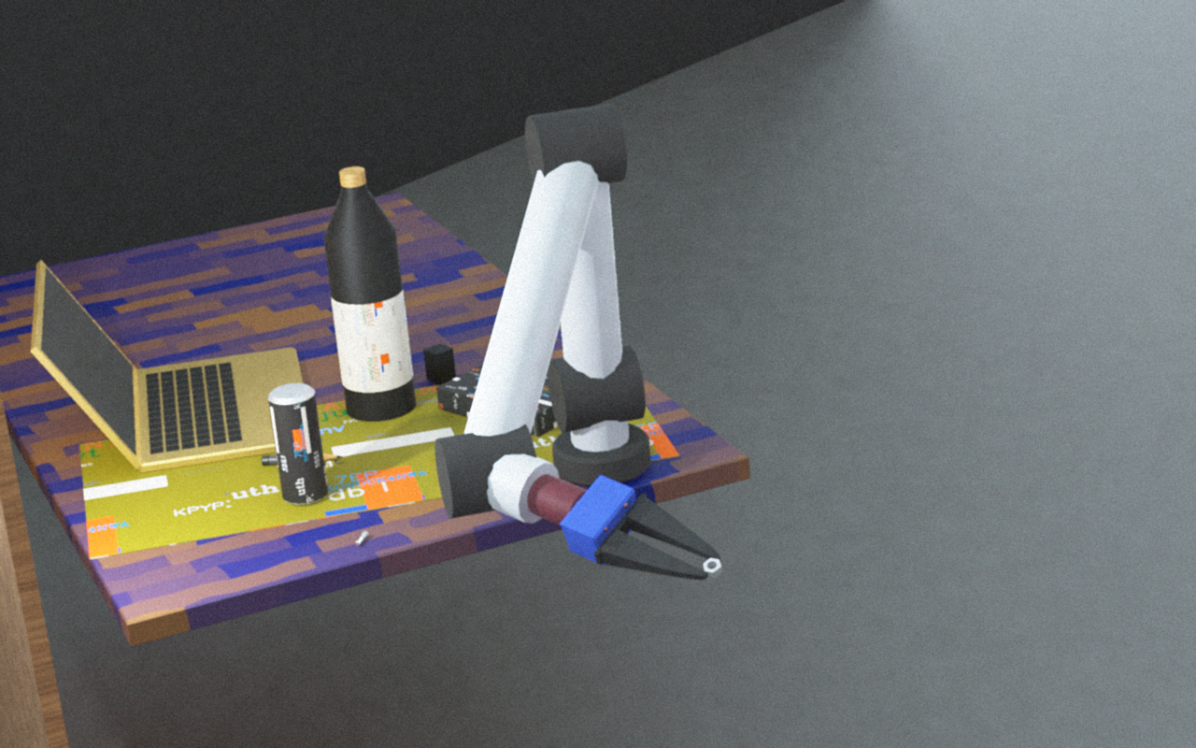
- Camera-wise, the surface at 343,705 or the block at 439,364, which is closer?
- The block at 439,364
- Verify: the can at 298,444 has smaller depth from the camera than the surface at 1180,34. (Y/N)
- Y
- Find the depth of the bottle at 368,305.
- Approx. 9 feet
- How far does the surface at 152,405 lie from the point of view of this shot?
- Approx. 10 feet
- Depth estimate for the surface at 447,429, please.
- Approx. 9 feet
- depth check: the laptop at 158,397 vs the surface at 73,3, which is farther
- The surface at 73,3
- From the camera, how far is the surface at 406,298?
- Approx. 11 feet
